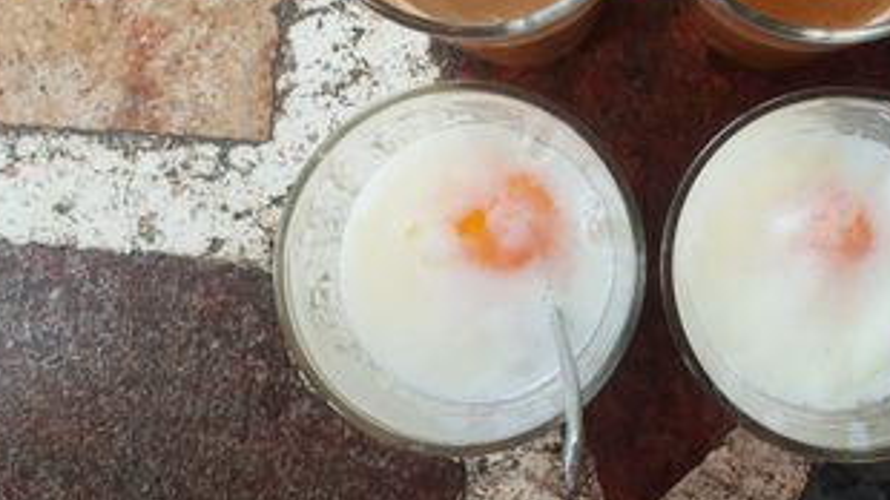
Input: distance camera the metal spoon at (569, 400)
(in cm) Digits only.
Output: 43.3
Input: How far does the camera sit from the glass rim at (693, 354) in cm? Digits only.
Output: 44.7
